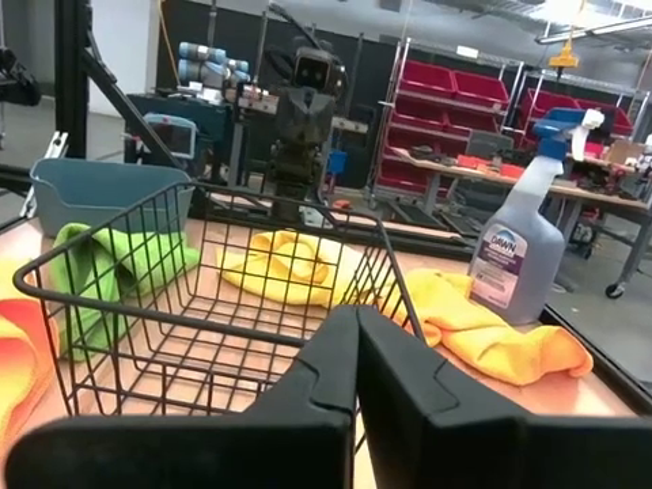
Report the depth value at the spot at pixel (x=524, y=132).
roughly 423.0 centimeters
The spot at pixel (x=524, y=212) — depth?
roughly 56.0 centimeters
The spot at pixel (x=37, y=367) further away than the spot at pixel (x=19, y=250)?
nope
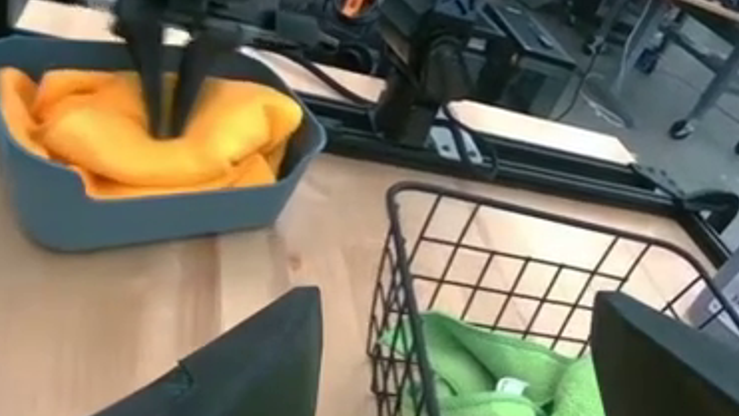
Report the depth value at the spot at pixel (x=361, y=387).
roughly 39.5 centimeters
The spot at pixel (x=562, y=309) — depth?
roughly 52.5 centimeters
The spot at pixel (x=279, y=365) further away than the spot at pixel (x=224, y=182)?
nope
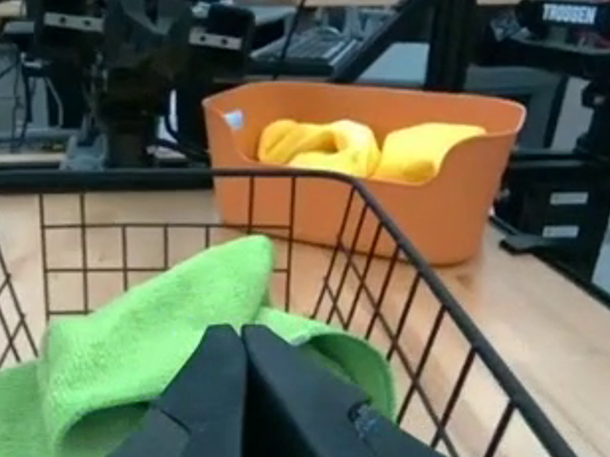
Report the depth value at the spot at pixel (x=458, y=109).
roughly 71.2 centimeters
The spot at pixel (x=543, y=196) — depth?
roughly 88.7 centimeters
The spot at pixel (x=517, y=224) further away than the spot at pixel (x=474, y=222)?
yep
